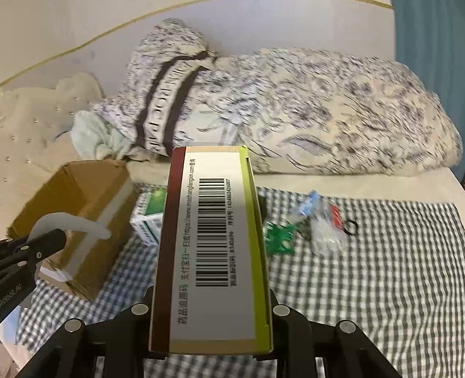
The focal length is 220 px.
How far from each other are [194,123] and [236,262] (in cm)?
51.0

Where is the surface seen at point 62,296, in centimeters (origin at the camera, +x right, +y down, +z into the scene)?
(-36.9, 22.7, 34.3)

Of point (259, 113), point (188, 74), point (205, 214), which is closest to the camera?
point (205, 214)

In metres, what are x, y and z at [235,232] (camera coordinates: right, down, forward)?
(0.001, 0.018, 0.091)

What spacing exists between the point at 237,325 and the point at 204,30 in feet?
4.394

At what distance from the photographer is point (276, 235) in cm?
40.5

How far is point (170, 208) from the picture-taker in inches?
3.81

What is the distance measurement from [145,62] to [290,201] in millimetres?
709

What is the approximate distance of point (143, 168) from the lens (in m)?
0.705

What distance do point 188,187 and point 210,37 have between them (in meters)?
1.266

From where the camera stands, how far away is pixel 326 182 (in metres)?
0.535

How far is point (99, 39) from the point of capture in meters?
1.128

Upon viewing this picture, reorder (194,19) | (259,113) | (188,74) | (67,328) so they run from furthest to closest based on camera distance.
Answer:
(194,19)
(188,74)
(259,113)
(67,328)

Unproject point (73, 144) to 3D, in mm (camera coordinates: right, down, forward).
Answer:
(-559, -175, 648)

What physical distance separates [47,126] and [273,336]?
155.5 centimetres

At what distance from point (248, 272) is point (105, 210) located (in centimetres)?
39.0

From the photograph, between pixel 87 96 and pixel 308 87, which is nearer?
pixel 308 87

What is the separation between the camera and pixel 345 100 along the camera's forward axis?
1.809 ft

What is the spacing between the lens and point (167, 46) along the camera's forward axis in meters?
0.711

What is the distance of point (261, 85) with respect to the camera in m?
0.560

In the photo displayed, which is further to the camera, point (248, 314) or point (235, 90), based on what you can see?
point (235, 90)

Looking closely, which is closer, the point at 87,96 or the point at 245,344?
the point at 245,344

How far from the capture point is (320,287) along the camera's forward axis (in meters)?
0.331
